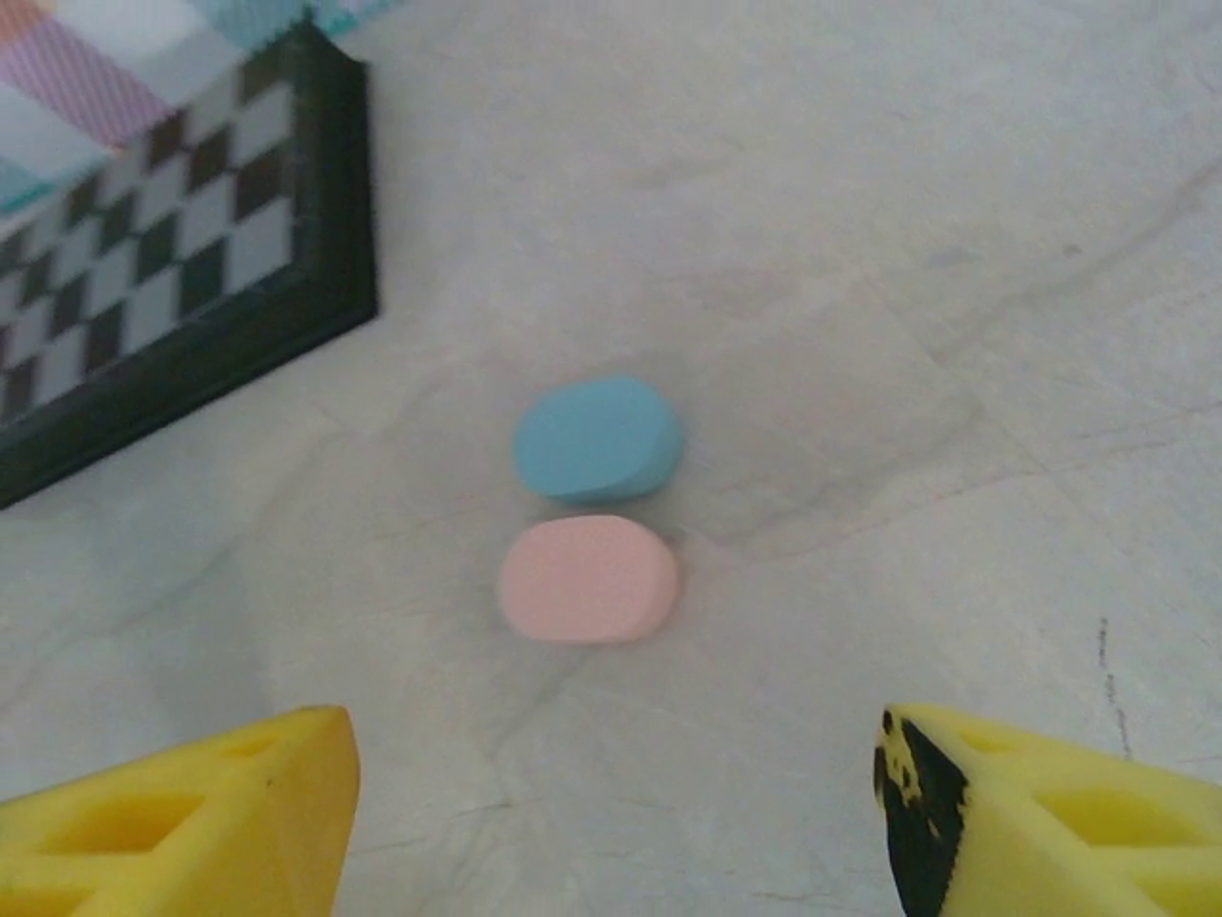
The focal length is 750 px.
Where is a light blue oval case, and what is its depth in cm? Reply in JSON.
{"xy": [596, 436], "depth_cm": 25.7}
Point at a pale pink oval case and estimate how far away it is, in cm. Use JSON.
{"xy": [589, 579], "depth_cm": 24.1}
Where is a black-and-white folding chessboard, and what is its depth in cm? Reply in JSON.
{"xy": [155, 287], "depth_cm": 39.2}
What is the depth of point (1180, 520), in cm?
19.4
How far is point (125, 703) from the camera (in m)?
0.372
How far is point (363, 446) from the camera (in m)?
0.343
